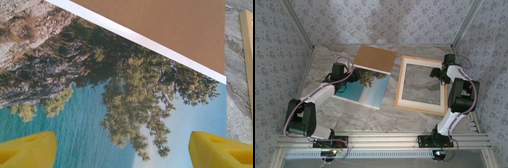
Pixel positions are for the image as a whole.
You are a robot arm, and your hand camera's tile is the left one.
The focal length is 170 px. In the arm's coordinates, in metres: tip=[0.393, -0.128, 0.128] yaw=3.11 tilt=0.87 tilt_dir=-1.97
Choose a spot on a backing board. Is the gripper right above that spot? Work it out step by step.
Backing board: at (153, 10)
Where the gripper would land: (84, 140)
Offset right in the picture ≈ 0.098 m
Offset up in the picture ≈ 0.200 m
Picture right, in the arm's axes = (cos(yaw), sin(yaw)) = (cos(3.11), sin(3.11)) = (-1.000, 0.032)
Picture up, in the arm's axes = (-sin(yaw), cos(yaw)) = (-0.032, -1.000)
Move = offset right · picture right + offset up · picture up = 0.098 · (-1.000, 0.032) + 0.200 · (-0.032, -1.000) = (-0.104, -0.197) m
Goal = tip + move = (0.393, -0.128) + (-0.104, -0.197) = (0.289, -0.325) m
Distance to move = √((-0.104)² + (-0.197)²) = 0.223 m
Lined up (within 0.02 m)? 0.223 ≥ 0.02, so no
